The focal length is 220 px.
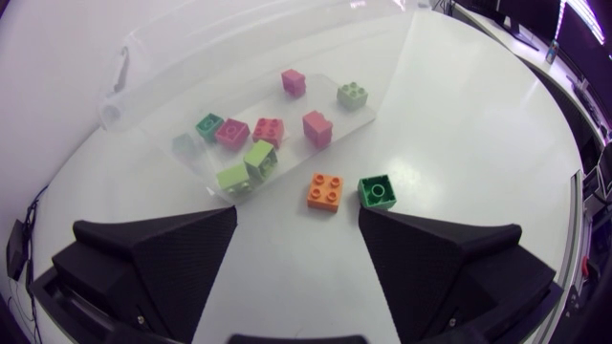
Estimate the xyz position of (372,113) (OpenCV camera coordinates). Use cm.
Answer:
(9.7, -5.5, 26.5)

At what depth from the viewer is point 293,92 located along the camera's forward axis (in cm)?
14.6

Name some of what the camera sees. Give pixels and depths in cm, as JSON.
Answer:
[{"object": "green brick", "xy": [377, 192], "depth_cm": 21.0}, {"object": "orange brick", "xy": [325, 190], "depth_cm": 21.0}]

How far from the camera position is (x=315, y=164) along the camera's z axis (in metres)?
0.25

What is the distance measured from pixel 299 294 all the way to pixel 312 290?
0.01 m

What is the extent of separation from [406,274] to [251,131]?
5.21 inches

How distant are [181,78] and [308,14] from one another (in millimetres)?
72

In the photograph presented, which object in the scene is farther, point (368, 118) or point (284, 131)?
point (368, 118)

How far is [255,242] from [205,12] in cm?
26.2

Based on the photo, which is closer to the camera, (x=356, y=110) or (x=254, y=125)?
(x=254, y=125)

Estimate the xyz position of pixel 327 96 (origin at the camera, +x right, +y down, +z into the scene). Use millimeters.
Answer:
(26, -50, 178)

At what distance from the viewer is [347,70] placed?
0.534ft

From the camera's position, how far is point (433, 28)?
483 millimetres

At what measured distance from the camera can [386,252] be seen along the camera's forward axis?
7.3 cm

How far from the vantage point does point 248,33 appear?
0.09m

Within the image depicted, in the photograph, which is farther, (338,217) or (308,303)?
(338,217)

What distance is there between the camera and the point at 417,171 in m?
0.23

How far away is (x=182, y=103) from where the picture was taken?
9.6 centimetres
